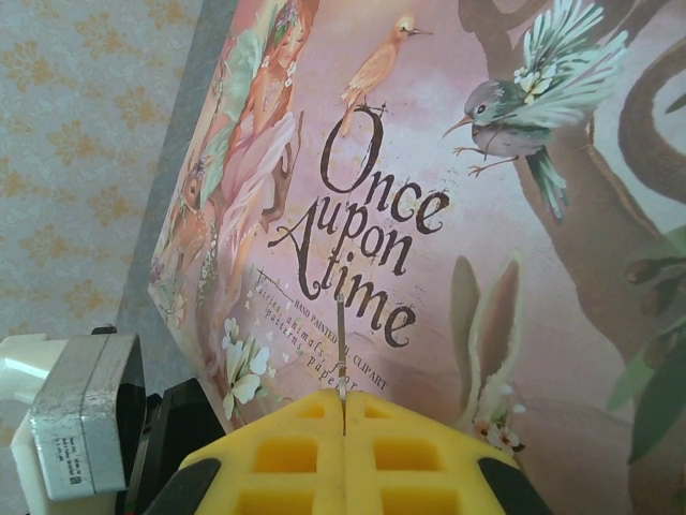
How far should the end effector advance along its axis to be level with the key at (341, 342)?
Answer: 2.2 centimeters in the pointing direction.
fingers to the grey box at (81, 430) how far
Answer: About 9.1 centimeters from the grey box at (81, 430).
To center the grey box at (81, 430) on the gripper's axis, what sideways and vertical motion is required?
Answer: Move the gripper 8.2 centimeters to the left and 3.2 centimeters down.
